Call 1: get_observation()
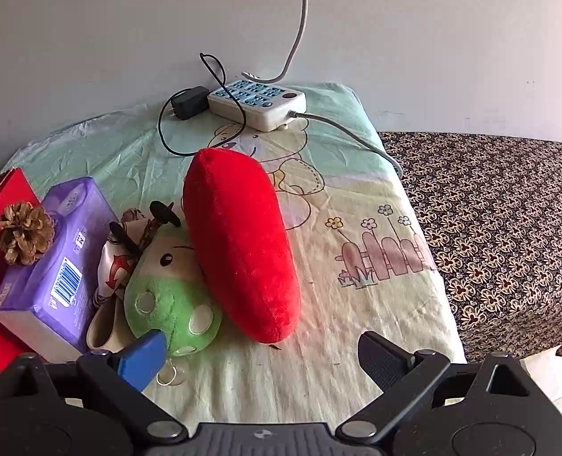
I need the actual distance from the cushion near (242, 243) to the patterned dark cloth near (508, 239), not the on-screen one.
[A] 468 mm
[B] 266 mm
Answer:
[A]
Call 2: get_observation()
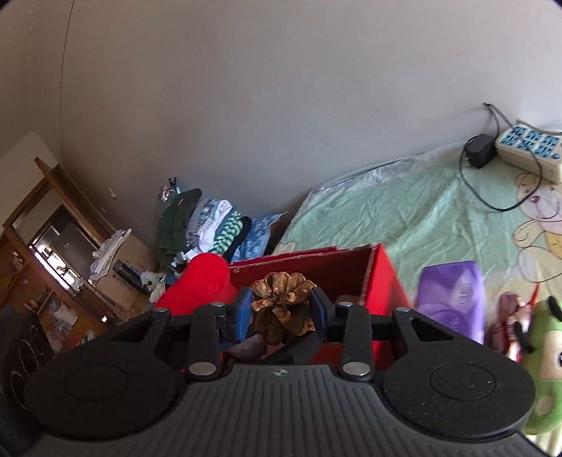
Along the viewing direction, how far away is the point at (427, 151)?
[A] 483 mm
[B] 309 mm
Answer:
[A]
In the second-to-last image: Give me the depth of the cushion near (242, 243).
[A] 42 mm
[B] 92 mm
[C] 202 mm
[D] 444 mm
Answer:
[C]
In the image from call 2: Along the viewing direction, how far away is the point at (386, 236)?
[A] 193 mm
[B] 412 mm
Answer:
[B]
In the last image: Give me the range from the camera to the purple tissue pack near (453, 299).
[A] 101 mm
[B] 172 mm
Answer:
[B]
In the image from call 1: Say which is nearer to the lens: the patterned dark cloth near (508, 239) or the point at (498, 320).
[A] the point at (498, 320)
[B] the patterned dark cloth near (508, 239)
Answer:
[A]
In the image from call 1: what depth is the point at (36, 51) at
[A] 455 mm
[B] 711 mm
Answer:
[A]
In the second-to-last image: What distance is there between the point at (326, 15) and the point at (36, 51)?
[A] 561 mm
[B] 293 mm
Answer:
[A]
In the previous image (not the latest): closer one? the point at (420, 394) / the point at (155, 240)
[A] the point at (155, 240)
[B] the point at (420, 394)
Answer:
[B]
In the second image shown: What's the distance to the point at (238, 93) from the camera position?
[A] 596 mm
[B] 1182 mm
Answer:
[A]
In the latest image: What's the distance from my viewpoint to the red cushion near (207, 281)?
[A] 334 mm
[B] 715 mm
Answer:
[A]
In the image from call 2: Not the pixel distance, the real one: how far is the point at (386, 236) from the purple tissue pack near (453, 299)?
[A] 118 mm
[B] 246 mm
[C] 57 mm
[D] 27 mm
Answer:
[B]
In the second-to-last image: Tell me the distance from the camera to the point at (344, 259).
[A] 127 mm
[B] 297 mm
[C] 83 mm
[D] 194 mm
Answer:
[B]
